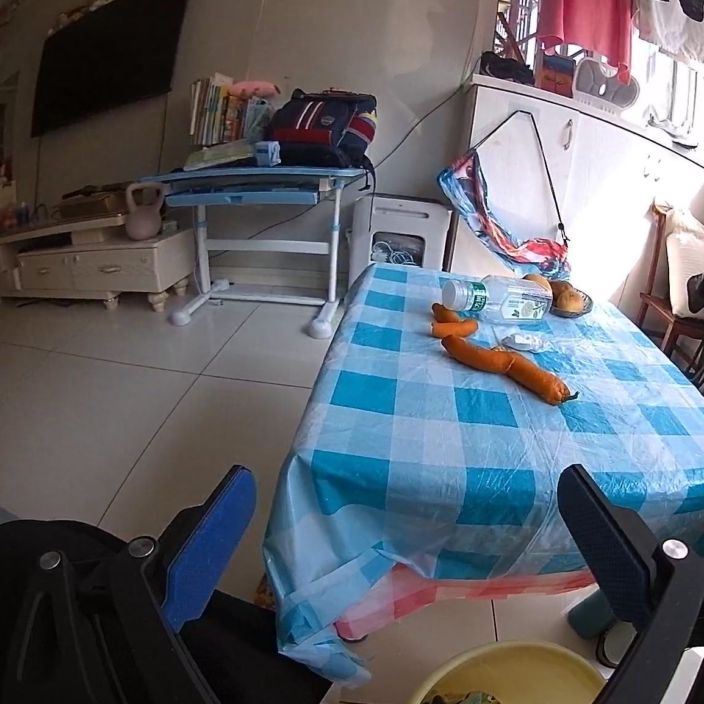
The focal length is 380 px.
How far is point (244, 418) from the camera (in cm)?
89.7
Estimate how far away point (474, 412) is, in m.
0.33
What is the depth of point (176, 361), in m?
1.07
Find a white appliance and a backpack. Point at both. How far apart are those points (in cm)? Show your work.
White appliance: pixel (398, 230), depth ≈ 132.5 cm
Backpack: pixel (330, 128), depth ≈ 96.6 cm
Difference in the image plane ≈ 30.0 cm
Depth difference = 132.5 - 96.6 = 35.9 cm
Distance = √(difference in the image plane² + depth difference²) = √(30.0² + 35.9²) = 46.8 cm
